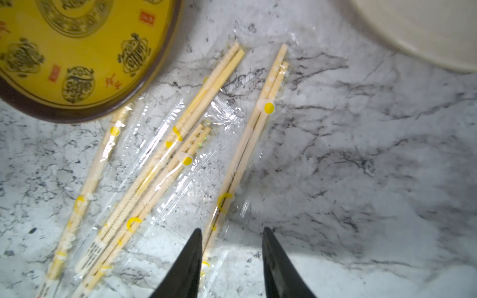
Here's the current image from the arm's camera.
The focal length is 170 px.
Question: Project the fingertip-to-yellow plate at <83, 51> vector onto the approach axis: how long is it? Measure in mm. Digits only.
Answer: 57

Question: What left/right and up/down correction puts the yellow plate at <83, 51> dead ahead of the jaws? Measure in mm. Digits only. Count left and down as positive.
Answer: (+97, -90)

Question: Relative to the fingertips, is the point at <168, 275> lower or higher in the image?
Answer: lower

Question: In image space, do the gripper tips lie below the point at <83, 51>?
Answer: yes

